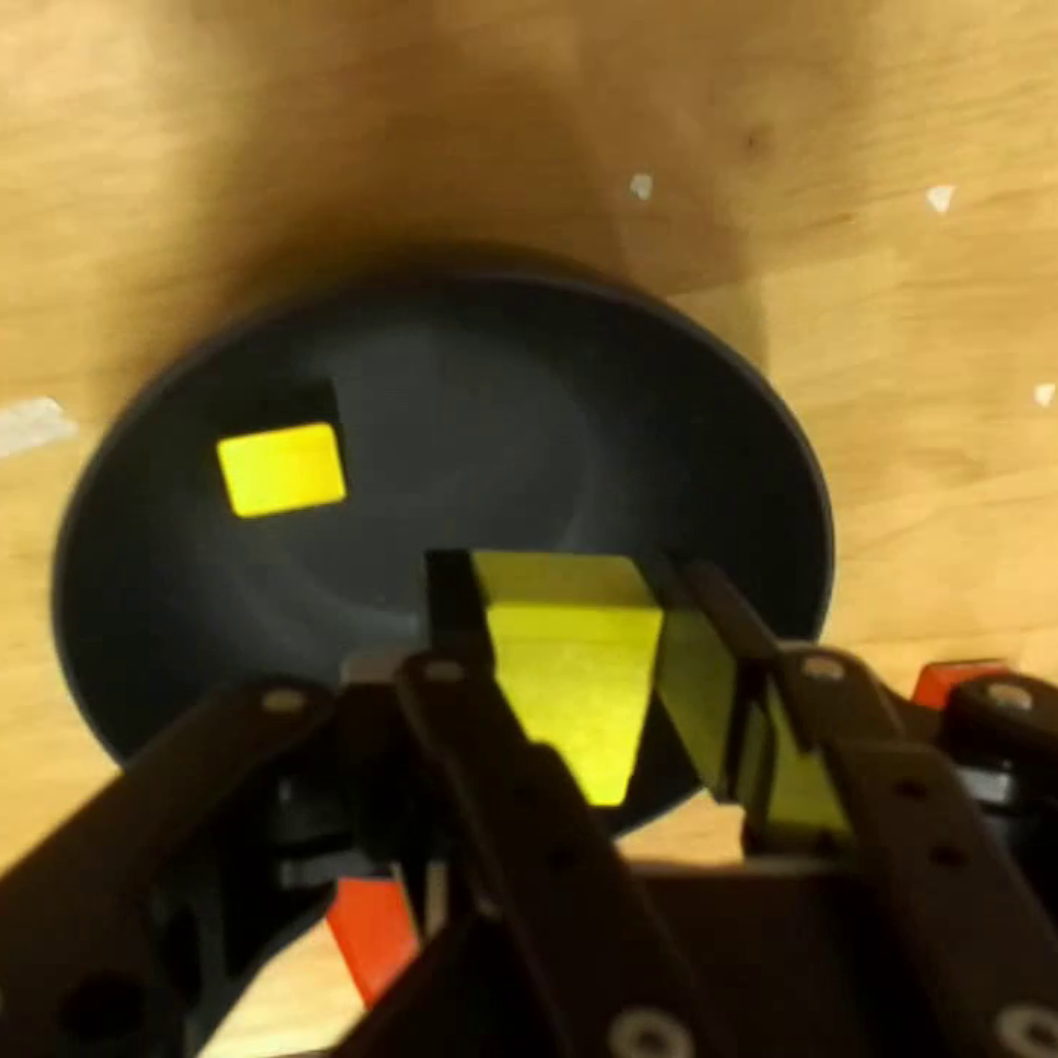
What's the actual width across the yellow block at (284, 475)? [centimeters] 2.8 cm
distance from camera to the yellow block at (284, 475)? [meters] 0.259 m
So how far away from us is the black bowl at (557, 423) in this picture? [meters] 0.280 m
